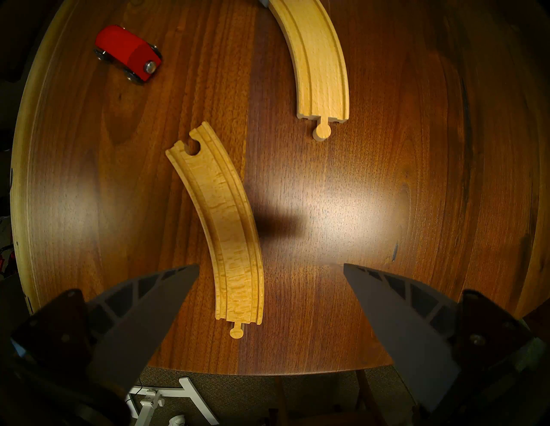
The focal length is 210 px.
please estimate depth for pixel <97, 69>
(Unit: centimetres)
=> 14.7 centimetres, roughly.
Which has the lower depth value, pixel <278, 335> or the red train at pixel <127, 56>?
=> The nearer one is the red train at pixel <127, 56>.
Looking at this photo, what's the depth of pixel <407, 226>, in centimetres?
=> I'd estimate 18.3 centimetres.
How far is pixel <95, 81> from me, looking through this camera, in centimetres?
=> 14.9 centimetres from the camera.
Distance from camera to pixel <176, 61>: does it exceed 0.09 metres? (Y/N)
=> Y
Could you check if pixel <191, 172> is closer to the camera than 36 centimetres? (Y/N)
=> Y
